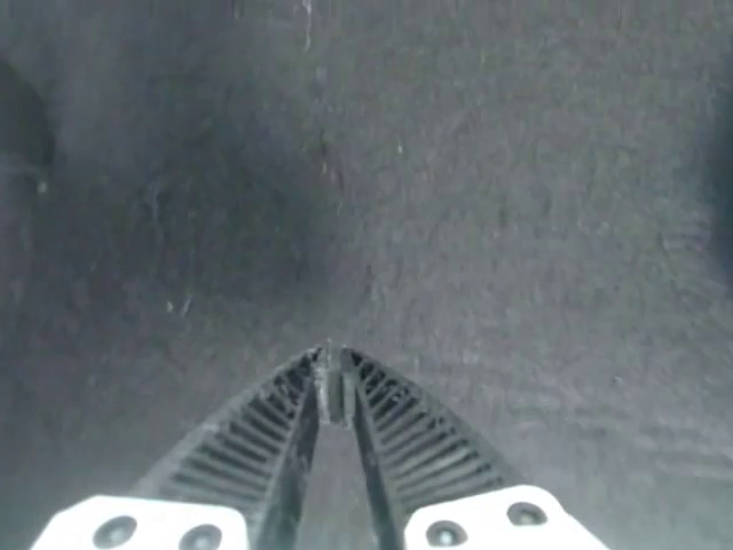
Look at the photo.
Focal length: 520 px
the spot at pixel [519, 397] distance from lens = 7 in
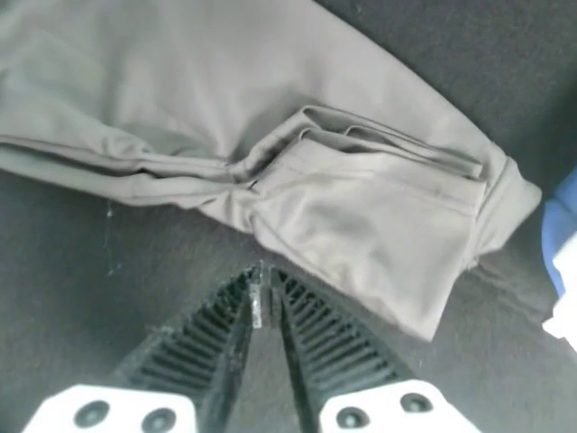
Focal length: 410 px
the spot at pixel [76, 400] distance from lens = 3 in
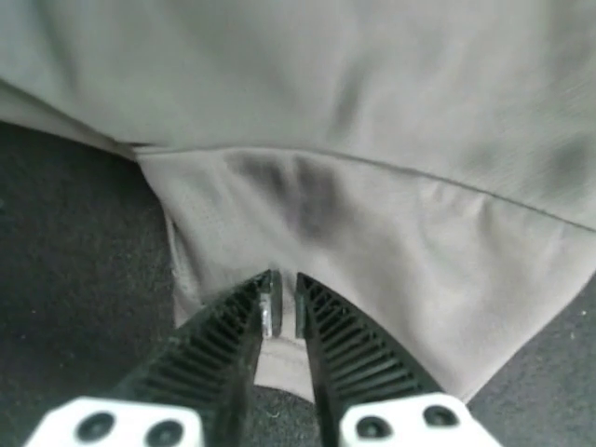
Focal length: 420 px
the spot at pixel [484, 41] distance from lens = 5 in
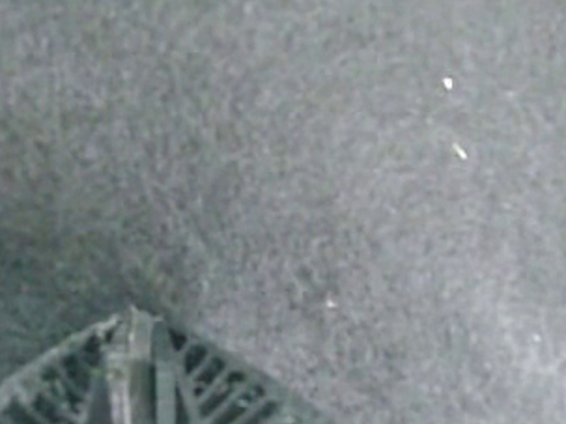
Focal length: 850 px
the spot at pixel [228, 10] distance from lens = 5 in
